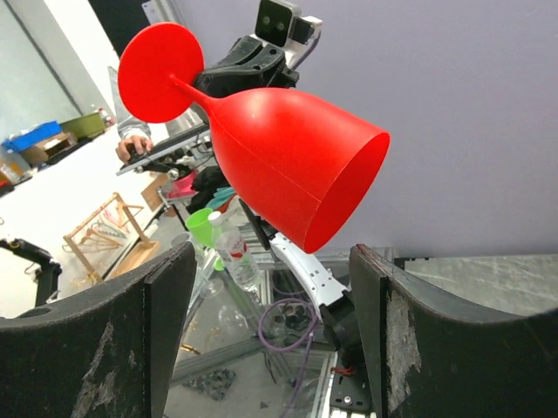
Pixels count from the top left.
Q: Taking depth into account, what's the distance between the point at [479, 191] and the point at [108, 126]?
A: About 120 inches.
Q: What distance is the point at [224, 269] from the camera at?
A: About 39 inches.
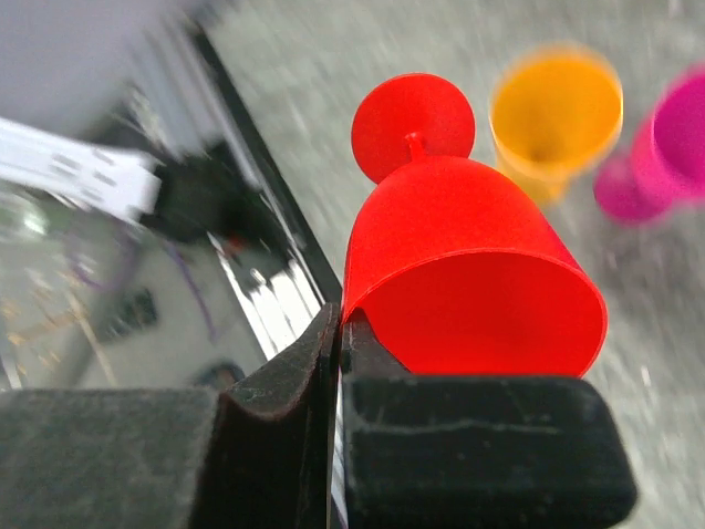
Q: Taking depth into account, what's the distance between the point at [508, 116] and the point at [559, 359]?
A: About 9 inches.
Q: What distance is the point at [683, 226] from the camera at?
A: About 16 inches.
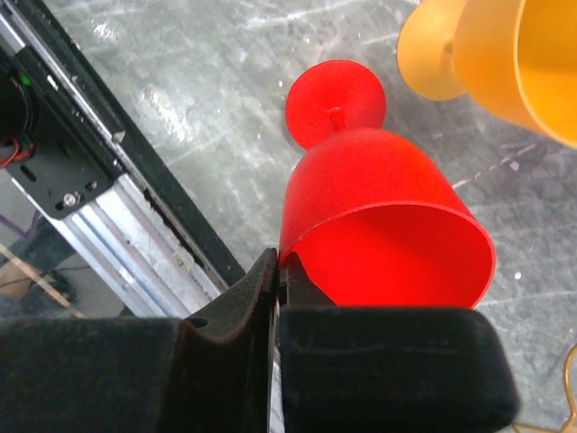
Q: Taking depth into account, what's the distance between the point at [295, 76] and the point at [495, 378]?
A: About 11 inches.
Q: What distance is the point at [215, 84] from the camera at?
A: About 11 inches.
